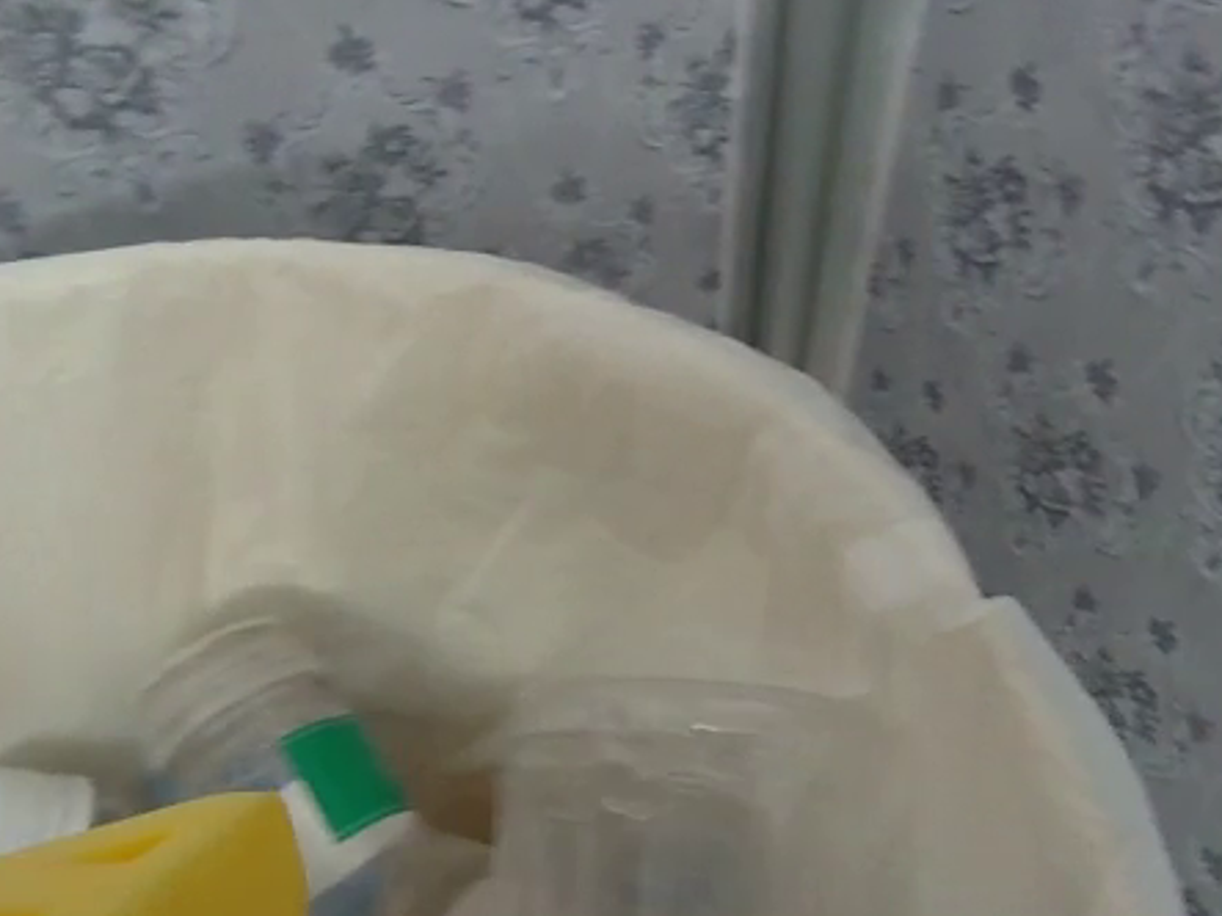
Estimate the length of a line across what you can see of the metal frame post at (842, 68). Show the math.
Real size ≈ 5.4 cm
Endpoints: (745, 49), (910, 82)
Size in pixels = √((910 - 745)² + (82 - 49)²) = 168 px
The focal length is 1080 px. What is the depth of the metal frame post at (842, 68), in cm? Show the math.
Depth = focal length · real size / size in pixels = 1080 · 5.4 / 168 = 34.7 cm
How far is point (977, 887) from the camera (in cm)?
15.5
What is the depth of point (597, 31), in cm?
31.6
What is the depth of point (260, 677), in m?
0.25
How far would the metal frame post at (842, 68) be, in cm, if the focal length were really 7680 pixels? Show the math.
Depth = focal length · real size / size in pixels = 7680 · 5.4 / 168 = 246.9 cm
